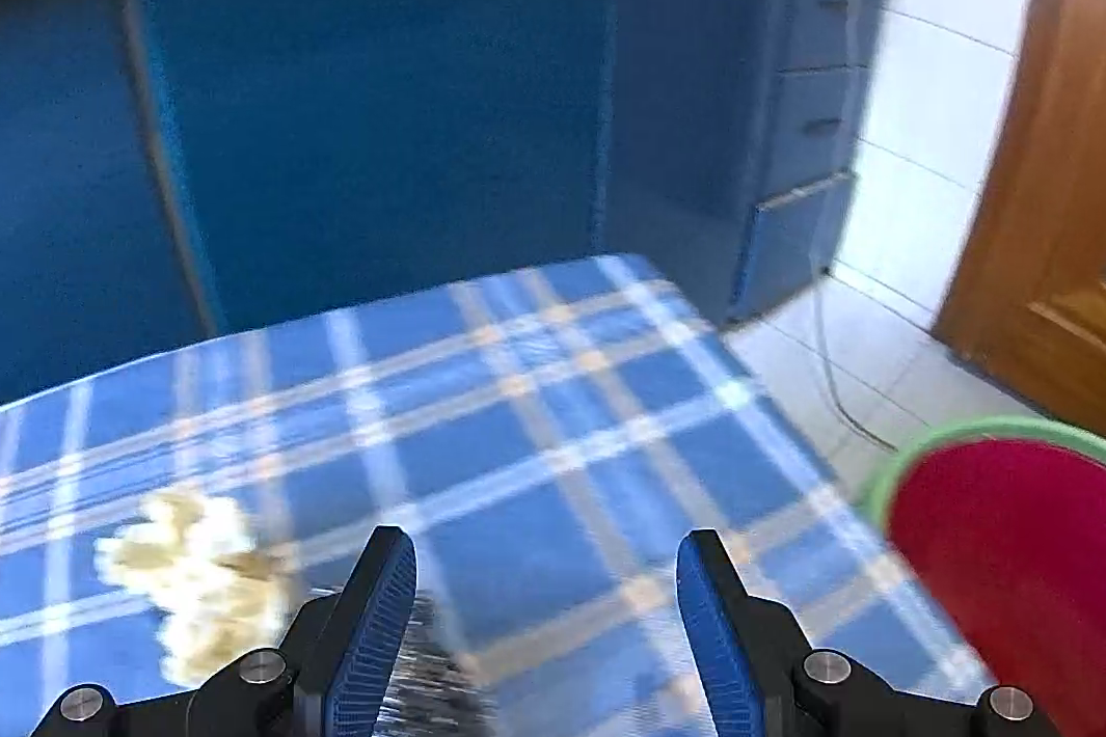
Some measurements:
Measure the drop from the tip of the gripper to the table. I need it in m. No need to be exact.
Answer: 0.08 m.
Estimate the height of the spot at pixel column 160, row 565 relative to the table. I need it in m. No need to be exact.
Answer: 0.03 m.
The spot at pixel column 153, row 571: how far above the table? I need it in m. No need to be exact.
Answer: 0.03 m.
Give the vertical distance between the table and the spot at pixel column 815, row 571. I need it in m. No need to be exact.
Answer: 0.00 m.
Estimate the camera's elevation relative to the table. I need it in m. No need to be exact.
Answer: 0.19 m.
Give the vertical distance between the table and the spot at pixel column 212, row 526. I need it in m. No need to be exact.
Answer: 0.04 m.
